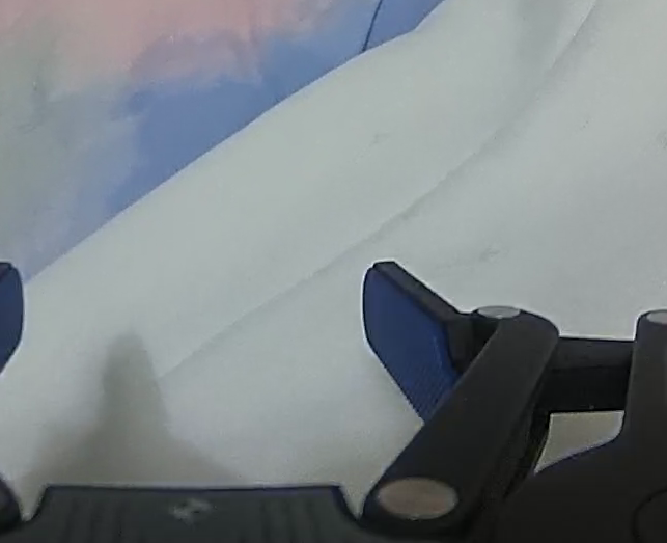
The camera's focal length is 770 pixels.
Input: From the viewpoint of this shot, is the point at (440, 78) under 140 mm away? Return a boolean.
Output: False
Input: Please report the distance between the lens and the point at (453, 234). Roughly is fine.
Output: Approx. 201 mm.
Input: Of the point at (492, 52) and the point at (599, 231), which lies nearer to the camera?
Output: The point at (599, 231).
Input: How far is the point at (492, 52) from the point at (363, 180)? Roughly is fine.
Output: Approx. 63 mm.
